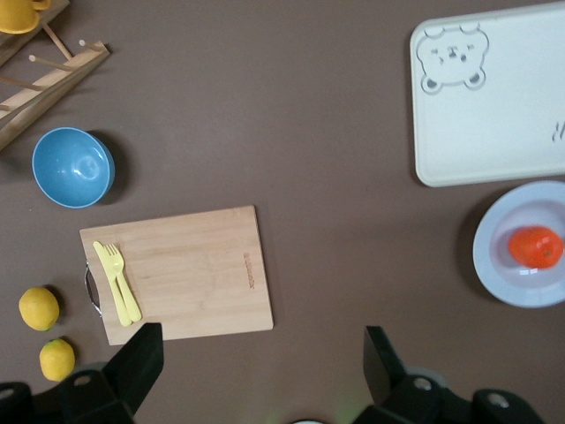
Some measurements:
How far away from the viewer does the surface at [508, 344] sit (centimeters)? I'd say 64.6 centimeters.
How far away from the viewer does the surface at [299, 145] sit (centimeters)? I'd say 59.7 centimeters.
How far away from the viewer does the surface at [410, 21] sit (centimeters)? I'd say 55.1 centimeters.
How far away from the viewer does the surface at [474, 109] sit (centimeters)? I'd say 56.9 centimeters.
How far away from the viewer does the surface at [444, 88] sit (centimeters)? I'd say 56.5 centimeters.
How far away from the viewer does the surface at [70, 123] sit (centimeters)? I'd say 60.9 centimeters.
